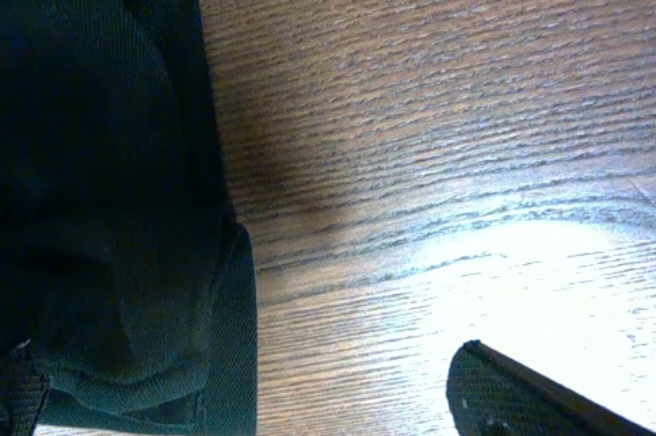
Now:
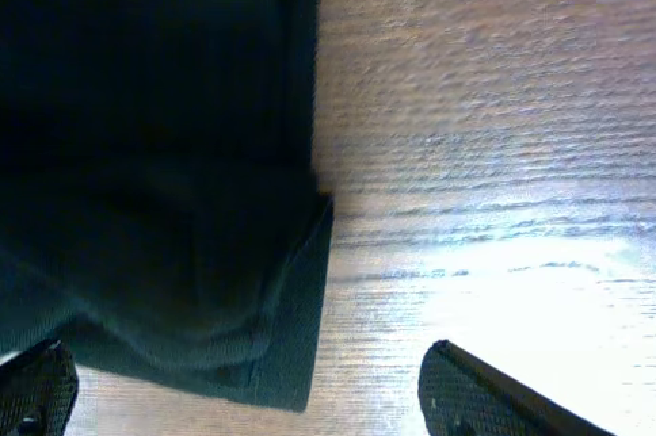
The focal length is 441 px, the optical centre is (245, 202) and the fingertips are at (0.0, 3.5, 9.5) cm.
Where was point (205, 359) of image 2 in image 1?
[144, 400]
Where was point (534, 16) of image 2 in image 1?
[401, 37]
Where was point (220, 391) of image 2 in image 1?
[168, 429]
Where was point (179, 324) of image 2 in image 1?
[111, 371]
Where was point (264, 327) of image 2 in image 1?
[200, 358]
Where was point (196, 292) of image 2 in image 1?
[126, 337]
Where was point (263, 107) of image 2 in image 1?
[171, 152]
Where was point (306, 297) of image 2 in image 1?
[239, 322]
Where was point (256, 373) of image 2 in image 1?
[202, 404]
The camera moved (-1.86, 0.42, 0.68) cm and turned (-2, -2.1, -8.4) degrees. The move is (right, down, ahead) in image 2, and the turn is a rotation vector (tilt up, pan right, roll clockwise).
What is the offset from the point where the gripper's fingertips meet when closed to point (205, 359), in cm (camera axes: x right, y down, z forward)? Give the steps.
Match in image 1: (144, 400)
Lens distortion: small
With the camera's turn undone = (144, 400) rotated by (2, 2.1, 8.4) degrees = (136, 365)
Shift in x = 136 - 205 = -69 px
Pixels from centre = 136 - 245 = -109 px
Depth = (focal length · move right - pixels from centre · move ahead) / shift = (441 · (-1.86) - (-109) · 0.68) / (-69) = (-820.26 - (-74.12)) / (-69) = -746.14 / (-69) = 10.8 cm
Right of the camera = (x - centre x) · depth / focal length = (205 - 245) · 10.8 / 441 = -1.0 cm
Down from the camera = (y - centre y) · depth / focal length = (359 - 202) · 10.8 / 441 = 3.8 cm
Offset = (right, down, depth) - fingertips = (-1.0, 3.8, 10.8) - (0.0, 3.5, 9.5) = (-1.0, 0.3, 1.3) cm
Between the fingers? maybe
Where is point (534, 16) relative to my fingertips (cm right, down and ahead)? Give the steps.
Match in image 1: (401, 37)
Lens distortion: small
With the camera's turn undone = (401, 37) rotated by (2, 2.1, 8.4) degrees = (446, 43)
Shift in x = 446 - 534 = -88 px
Pixels from centre = 446 - 245 = 201 px
Depth = (focal length · move right - pixels from centre · move ahead) / shift = (441 · (-1.86) - 201 · 0.68) / (-88) = (-820.26 - 136.68) / (-88) = -956.94 / (-88) = 10.9 cm
Right of the camera = (x - centre x) · depth / focal length = (534 - 245) · 10.9 / 441 = 7.1 cm
Down from the camera = (y - centre y) · depth / focal length = (16 - 202) · 10.9 / 441 = -4.6 cm
Offset = (right, down, depth) - fingertips = (7.1, -4.6, 10.9) - (0.0, 3.5, 9.5) = (7.1, -8.1, 1.4) cm
Between the fingers? no
